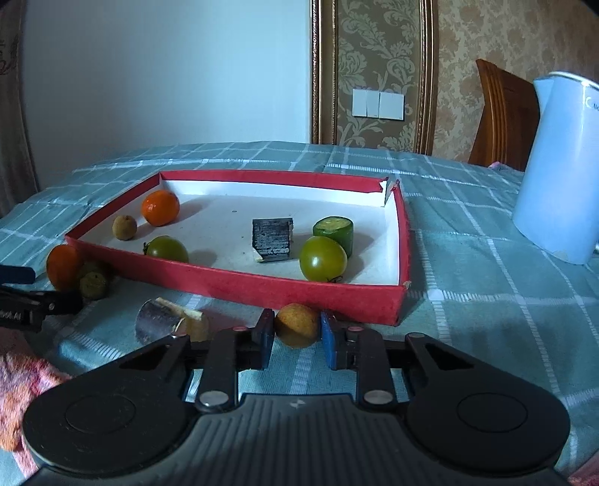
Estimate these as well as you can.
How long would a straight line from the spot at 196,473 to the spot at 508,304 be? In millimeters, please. They're about 242 millimeters apart.
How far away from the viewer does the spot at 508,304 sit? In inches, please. It's about 7.1 inches away.
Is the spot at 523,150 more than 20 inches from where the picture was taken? yes
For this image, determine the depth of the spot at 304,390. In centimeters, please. That's 13.7 centimeters.
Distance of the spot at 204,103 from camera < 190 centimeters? yes
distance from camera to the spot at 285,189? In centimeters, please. 33.2 centimeters from the camera.
